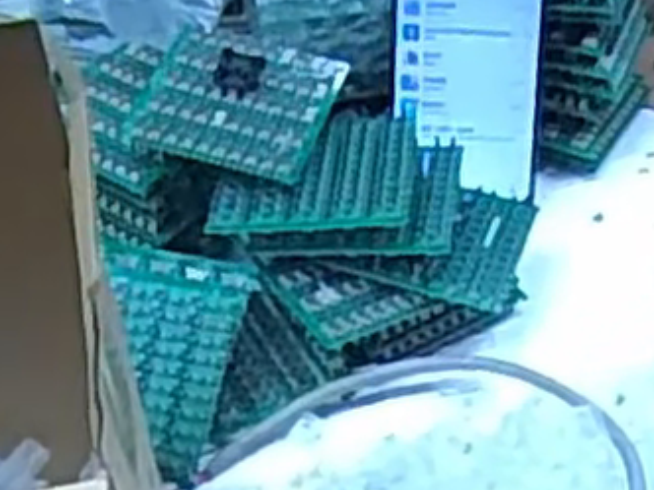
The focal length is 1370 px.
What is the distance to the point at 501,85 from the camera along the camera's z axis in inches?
26.68

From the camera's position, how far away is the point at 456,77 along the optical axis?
2.229ft

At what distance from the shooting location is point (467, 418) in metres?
0.578

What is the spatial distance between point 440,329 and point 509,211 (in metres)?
0.065

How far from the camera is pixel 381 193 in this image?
2.000 feet

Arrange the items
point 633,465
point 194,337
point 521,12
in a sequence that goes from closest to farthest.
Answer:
point 633,465
point 194,337
point 521,12

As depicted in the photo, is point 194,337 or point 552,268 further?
point 552,268

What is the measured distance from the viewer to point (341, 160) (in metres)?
0.623

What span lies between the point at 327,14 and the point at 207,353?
0.626 ft

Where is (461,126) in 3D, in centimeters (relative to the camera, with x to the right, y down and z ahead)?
(6.8, -5.9, 68.6)

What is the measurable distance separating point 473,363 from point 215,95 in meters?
0.171

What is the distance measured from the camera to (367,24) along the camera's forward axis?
680 mm

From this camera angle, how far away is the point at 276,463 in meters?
0.585

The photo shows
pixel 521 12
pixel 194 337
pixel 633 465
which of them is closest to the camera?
pixel 633 465

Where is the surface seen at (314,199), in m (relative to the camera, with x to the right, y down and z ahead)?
(-0.006, -0.020, 0.606)

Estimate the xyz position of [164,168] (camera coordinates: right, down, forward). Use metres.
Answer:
(-0.073, -0.035, 0.627)

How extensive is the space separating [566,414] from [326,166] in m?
0.156

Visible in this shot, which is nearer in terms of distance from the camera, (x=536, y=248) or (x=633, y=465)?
(x=633, y=465)

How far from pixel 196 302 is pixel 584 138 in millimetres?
240

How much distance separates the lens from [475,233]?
0.630m

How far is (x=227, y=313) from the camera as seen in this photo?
0.594 m

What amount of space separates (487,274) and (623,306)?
0.299 feet

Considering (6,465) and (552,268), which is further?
(552,268)
